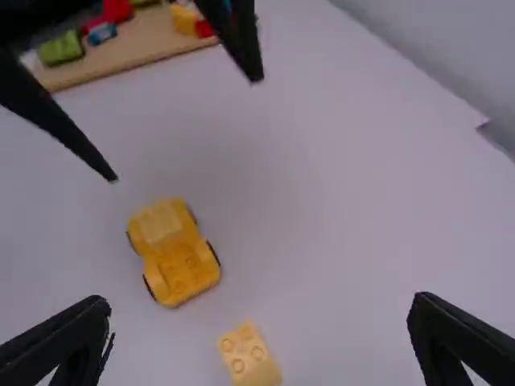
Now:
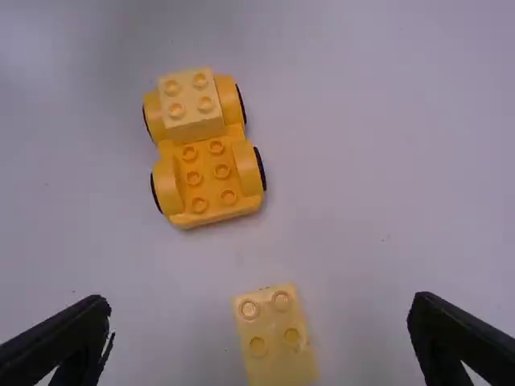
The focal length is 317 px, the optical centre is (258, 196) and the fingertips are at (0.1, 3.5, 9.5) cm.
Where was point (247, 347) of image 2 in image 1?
[231, 367]
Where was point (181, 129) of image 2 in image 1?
[157, 241]
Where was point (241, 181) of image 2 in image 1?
[203, 265]
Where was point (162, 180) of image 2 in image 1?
[152, 276]
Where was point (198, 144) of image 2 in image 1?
[170, 249]
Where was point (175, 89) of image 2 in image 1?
[148, 218]
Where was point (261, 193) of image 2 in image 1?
[218, 270]
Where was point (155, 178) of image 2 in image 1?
[147, 276]
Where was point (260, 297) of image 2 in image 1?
[232, 334]
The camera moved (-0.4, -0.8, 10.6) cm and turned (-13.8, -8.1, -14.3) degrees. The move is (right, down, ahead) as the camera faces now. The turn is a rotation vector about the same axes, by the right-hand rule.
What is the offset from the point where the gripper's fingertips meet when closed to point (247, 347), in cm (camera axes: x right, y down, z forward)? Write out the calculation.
Same point in image 1: (231, 367)
Lens distortion: small
Without the rotation = (231, 367) rotated by (13.8, 8.1, 14.3) degrees = (248, 273)
Shift in y = 273 - 347 = -74 px
Pixels from centre = 273 - 196 = 77 px
Depth = (focal length × move down - pixels from centre × move ahead) / shift = (317 × (-0.8) - 77 × 10.6) / (-74) = (-253.6 - 816.2) / (-74) = -1069.8 / (-74) = 14.5 cm
Right of the camera = (x - centre x) × depth / focal length = (247 - 258) × 14.5 / 317 = -0.5 cm
Down from the camera = (y - centre y) × depth / focal length = (347 - 196) × 14.5 / 317 = 6.9 cm
Offset = (right, down, depth) - fingertips = (-0.5, 6.9, 14.5) - (0.1, 3.5, 9.5) = (-0.6, 3.4, 5.0) cm
Between the fingers? no
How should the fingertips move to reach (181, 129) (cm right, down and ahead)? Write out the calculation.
Same point in image 1: (157, 241)
Lens distortion: small
Without the rotation = (157, 241) rotated by (13.8, 8.1, 14.3) degrees = (206, 145)
Shift in x = 206 - 181 = 25 px
Pixels from centre = 206 - 258 = -52 px
Depth = (focal length × move right - pixels from centre × move ahead) / shift = (317 × (-0.4) - (-52) × 10.6) / 25 = (-126.8 - (-551.2)) / 25 = 424.4 / 25 = 17.0 cm
Right of the camera = (x - centre x) × depth / focal length = (181 - 258) × 17.0 / 317 = -4.1 cm
Down from the camera = (y - centre y) × depth / focal length = (129 - 196) × 17.0 / 317 = -3.6 cm
Offset = (right, down, depth) - fingertips = (-4.1, -3.6, 17.0) - (0.1, 3.5, 9.5) = (-4.2, -7.1, 7.5) cm
Between the fingers? no
